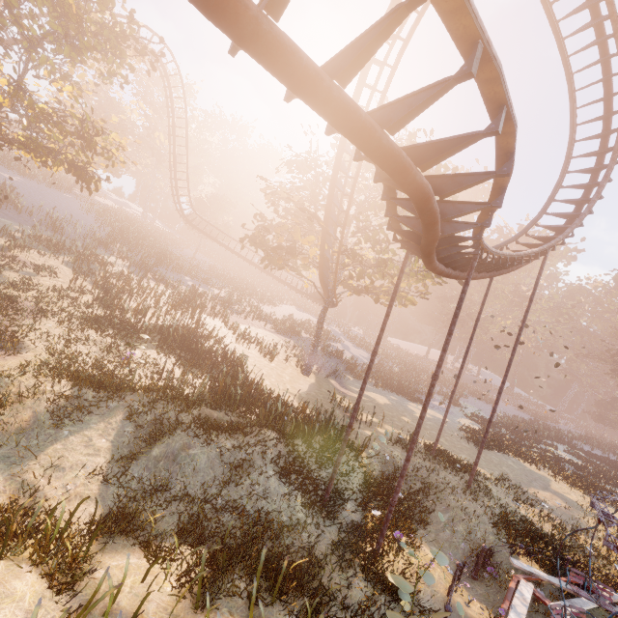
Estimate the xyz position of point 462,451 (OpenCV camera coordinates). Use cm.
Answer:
(991, 923, 2002)

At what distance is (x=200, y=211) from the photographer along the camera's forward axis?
5081 centimetres

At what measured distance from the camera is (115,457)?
947 cm

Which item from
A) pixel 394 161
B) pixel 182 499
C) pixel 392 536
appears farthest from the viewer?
pixel 392 536

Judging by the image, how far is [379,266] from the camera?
64.8 ft

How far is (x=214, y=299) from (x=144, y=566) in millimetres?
24374

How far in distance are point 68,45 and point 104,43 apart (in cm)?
170

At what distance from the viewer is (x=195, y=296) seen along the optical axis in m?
27.1

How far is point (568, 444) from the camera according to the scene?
3544 centimetres

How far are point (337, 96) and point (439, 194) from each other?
2639 millimetres

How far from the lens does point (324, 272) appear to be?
69.5ft

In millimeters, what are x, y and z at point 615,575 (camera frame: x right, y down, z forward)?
(11829, 10301, 11922)

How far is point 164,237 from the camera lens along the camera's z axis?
51.2 metres

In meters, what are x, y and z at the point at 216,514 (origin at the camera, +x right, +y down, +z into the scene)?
(-2.71, 6.04, 9.09)

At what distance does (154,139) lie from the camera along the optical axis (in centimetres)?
5112

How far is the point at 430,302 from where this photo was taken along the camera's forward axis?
62156mm

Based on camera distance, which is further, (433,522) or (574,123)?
(574,123)

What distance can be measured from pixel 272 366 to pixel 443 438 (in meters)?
12.9

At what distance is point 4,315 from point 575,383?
92697 mm

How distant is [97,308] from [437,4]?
20.3 m

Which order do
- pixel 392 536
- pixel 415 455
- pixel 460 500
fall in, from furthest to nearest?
1. pixel 415 455
2. pixel 460 500
3. pixel 392 536

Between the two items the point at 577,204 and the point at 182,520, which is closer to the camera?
the point at 182,520

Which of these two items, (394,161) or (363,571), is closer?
(394,161)
